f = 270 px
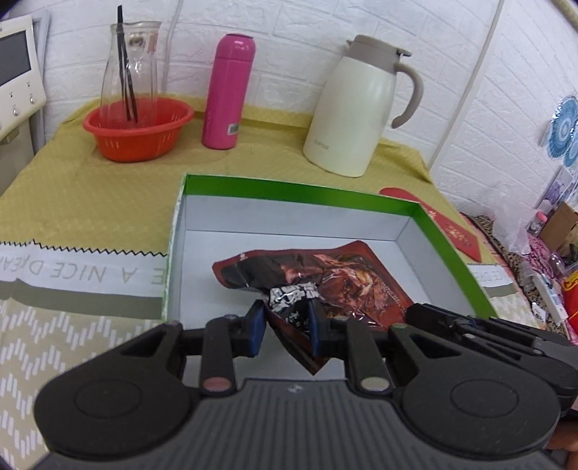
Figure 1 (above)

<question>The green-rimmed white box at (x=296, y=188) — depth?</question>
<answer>27.1 cm</answer>
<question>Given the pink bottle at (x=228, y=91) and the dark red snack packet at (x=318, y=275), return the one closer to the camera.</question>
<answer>The dark red snack packet</answer>
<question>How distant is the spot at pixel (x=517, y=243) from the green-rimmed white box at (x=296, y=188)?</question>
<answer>90.4 cm</answer>
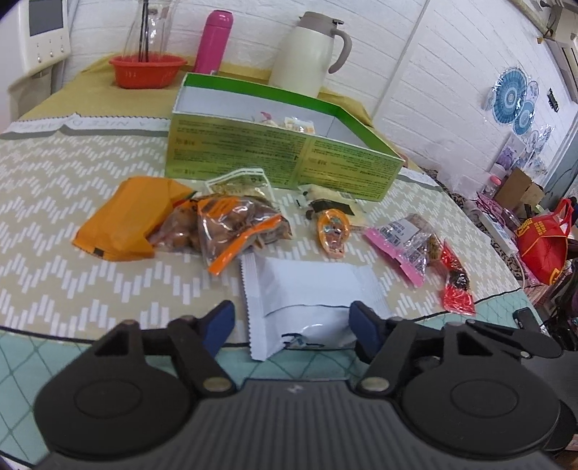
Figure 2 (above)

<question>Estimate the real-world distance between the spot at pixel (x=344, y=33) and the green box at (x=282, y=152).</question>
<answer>47.6 cm</answer>
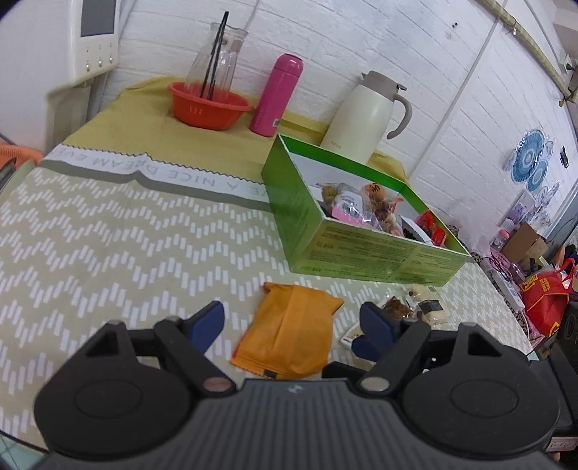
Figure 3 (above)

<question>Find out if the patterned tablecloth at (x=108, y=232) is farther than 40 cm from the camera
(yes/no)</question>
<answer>No</answer>
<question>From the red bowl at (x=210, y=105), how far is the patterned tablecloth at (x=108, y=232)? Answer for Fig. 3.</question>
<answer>33.6 cm</answer>
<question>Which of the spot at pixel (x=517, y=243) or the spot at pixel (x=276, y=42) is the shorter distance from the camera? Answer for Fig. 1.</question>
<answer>The spot at pixel (x=276, y=42)</answer>
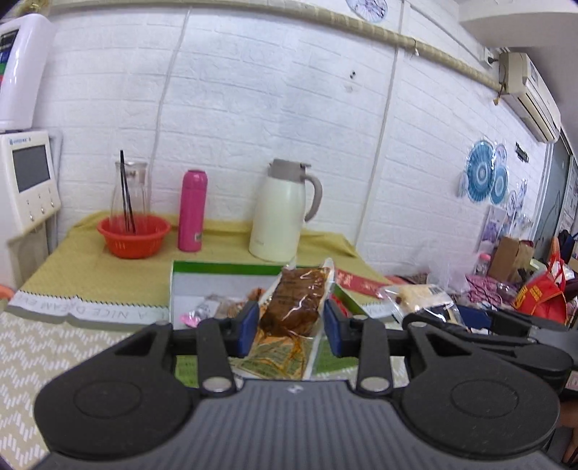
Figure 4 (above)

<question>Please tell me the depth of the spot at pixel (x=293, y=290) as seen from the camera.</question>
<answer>16.5 cm</answer>
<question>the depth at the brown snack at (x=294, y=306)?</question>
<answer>15.5 cm</answer>
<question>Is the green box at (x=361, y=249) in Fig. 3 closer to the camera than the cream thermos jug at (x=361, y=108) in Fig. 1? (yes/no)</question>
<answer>Yes</answer>
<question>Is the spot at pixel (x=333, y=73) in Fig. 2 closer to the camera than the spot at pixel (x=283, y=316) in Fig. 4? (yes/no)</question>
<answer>No</answer>
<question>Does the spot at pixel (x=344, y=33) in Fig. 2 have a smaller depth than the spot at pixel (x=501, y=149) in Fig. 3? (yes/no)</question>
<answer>Yes</answer>
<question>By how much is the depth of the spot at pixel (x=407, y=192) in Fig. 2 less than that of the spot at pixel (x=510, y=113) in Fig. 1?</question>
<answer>13.0 cm</answer>
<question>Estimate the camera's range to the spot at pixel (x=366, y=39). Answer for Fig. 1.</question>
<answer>34.9 cm</answer>
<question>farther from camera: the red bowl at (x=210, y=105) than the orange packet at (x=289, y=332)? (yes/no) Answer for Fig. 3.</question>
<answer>Yes</answer>
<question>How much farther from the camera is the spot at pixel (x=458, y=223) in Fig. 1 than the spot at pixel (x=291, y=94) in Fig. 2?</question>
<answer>8.0 cm</answer>
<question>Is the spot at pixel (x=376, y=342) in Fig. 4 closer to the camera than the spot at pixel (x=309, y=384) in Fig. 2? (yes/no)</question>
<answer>No</answer>
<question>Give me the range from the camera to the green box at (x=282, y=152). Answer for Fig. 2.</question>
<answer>26.7 cm</answer>
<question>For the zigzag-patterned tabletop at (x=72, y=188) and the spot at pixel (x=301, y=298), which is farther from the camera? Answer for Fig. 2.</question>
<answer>The zigzag-patterned tabletop at (x=72, y=188)</answer>
